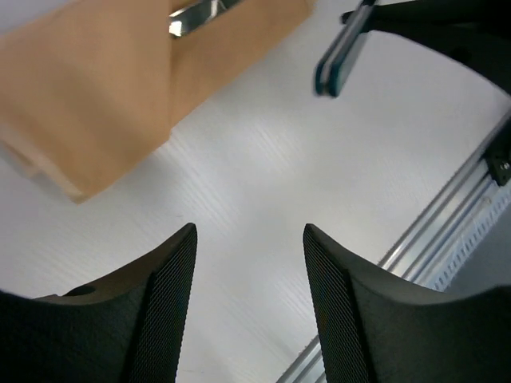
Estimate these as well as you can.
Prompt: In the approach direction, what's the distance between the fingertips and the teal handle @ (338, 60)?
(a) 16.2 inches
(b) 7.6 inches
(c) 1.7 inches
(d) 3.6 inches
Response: c

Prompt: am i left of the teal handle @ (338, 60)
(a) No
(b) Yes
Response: b

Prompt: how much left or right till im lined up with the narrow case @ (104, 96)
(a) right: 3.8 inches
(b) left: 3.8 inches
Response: b

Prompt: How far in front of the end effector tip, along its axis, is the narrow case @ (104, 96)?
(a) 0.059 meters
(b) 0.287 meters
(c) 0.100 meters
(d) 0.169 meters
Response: c

